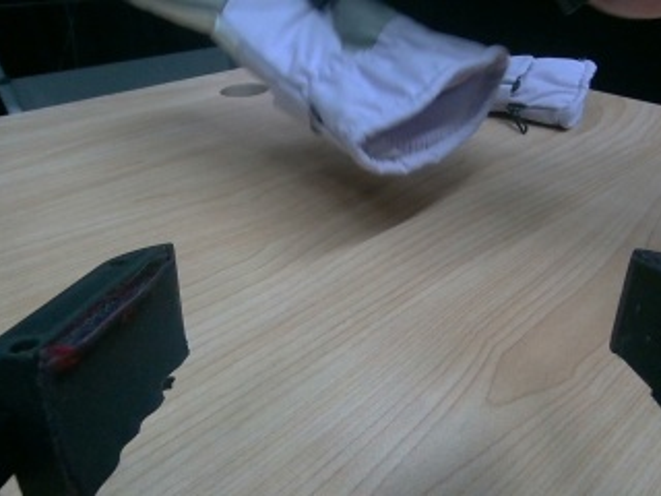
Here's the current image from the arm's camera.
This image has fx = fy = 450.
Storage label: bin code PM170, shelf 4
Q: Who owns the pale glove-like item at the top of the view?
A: The photo can't tell me who owns it.
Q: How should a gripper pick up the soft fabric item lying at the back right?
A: Pinch a fold of fabric gently.
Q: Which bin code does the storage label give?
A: The label gives bin code PM170.
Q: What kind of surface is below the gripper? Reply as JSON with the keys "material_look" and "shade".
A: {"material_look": "wood grain", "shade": "light"}
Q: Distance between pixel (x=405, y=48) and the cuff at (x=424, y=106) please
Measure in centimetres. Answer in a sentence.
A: The segment joining pixel (x=405, y=48) and the cuff at (x=424, y=106) has a length of 3.7 cm.
